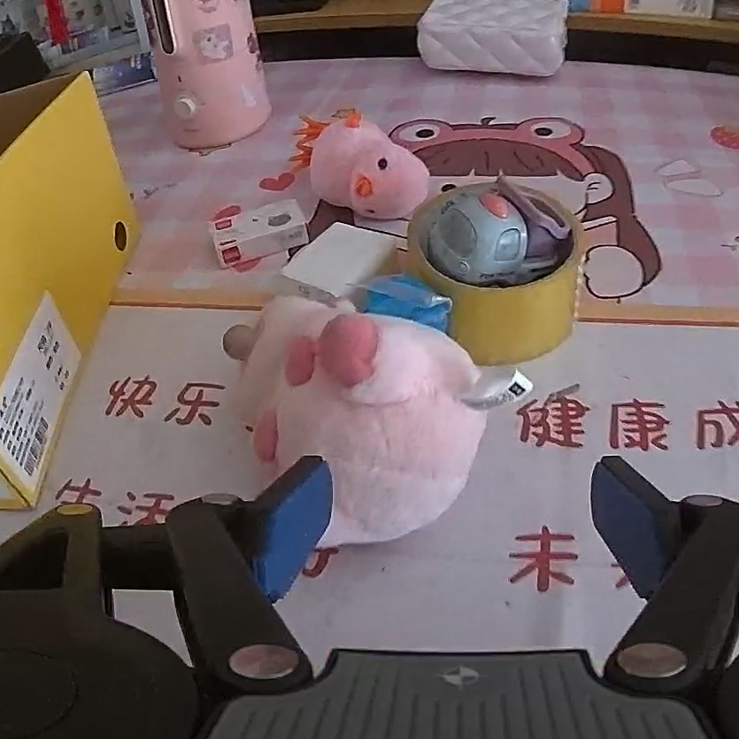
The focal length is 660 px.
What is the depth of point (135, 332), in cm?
32.3
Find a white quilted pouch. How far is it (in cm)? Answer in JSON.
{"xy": [489, 20], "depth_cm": 51.1}
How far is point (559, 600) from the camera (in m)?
0.209
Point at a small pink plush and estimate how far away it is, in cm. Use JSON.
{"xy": [365, 166], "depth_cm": 36.2}
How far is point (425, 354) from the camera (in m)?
0.199
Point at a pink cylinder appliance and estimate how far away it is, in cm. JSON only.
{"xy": [207, 47], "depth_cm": 42.8}
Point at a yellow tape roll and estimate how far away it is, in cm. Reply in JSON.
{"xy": [506, 301], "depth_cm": 27.5}
